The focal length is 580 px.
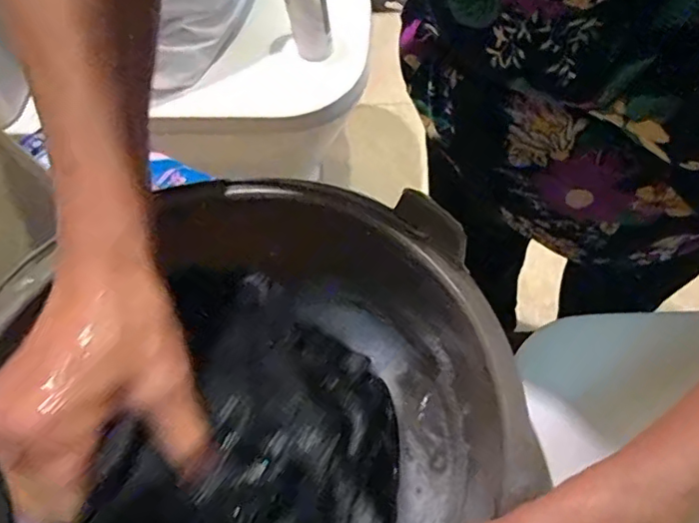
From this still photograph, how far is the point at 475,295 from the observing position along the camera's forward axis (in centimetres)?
28.6

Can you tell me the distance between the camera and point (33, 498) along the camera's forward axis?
0.250 metres

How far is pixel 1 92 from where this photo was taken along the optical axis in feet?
3.266

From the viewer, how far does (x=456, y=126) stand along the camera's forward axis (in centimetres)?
39.4

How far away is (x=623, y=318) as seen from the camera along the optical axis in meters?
0.344

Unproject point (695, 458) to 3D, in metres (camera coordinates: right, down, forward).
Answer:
(0.129, 0.073, 0.201)

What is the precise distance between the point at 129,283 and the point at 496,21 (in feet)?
0.624

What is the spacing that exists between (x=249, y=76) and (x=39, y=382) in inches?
29.26

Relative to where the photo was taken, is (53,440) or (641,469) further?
(53,440)

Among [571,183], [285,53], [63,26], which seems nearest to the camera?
[63,26]

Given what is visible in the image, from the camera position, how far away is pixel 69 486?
0.792 feet

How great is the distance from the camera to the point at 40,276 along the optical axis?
1.070 ft

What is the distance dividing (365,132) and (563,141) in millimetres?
1158

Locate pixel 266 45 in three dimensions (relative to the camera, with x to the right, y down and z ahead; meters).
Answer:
(-0.122, -0.340, 0.933)

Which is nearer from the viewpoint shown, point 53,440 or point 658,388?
point 53,440

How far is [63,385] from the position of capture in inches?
9.70

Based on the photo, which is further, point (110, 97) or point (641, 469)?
point (110, 97)

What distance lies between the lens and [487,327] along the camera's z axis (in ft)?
0.933

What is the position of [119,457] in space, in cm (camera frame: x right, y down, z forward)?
(-8.7, 7.7, 25.0)

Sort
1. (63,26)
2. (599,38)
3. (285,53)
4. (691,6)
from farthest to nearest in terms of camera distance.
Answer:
(285,53) > (63,26) > (599,38) > (691,6)

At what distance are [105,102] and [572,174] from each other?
257mm

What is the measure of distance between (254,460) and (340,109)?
702mm

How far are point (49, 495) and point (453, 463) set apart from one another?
0.731 ft
